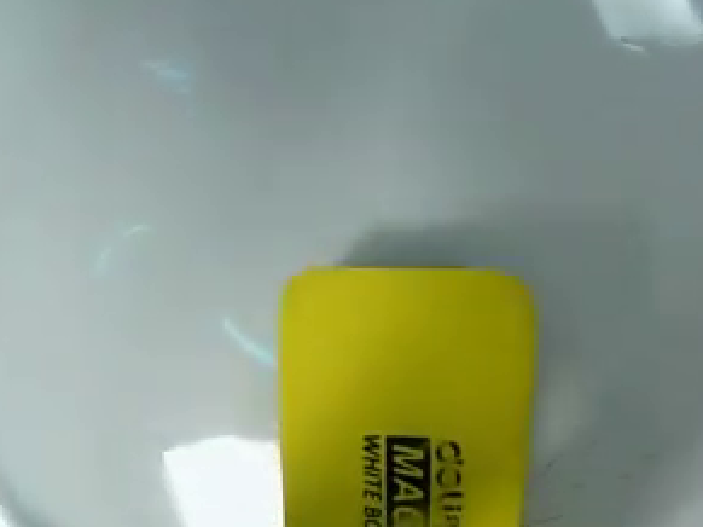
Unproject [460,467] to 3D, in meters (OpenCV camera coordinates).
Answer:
(0.021, 0.039, 0.090)

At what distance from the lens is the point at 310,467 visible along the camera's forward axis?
0.09 m

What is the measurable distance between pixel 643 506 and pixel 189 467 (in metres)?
0.12

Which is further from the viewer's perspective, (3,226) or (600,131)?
(3,226)

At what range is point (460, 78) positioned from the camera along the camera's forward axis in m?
0.12

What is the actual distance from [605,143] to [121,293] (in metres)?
0.13

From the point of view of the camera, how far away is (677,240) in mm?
113

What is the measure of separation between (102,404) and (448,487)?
0.10 metres

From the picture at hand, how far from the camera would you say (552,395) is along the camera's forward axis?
113 millimetres

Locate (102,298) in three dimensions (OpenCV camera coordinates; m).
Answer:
(-0.070, 0.008, 0.131)

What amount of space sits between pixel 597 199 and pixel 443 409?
2.64 inches

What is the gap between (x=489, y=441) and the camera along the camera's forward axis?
9.1 centimetres

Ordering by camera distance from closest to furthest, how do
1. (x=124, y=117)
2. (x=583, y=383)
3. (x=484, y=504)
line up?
1. (x=484, y=504)
2. (x=583, y=383)
3. (x=124, y=117)

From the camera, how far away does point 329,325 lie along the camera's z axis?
0.325 feet

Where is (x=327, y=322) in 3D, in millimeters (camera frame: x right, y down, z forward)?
(-5, 11, 99)

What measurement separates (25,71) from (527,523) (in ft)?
0.70

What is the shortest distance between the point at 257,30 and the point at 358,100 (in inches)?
1.53

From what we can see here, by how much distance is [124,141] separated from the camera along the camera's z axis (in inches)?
5.33

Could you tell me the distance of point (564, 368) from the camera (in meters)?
0.11

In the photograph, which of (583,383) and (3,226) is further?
(3,226)

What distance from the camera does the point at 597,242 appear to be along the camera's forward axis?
0.379ft

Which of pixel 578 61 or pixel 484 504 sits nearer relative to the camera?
pixel 484 504

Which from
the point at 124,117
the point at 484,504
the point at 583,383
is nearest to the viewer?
the point at 484,504
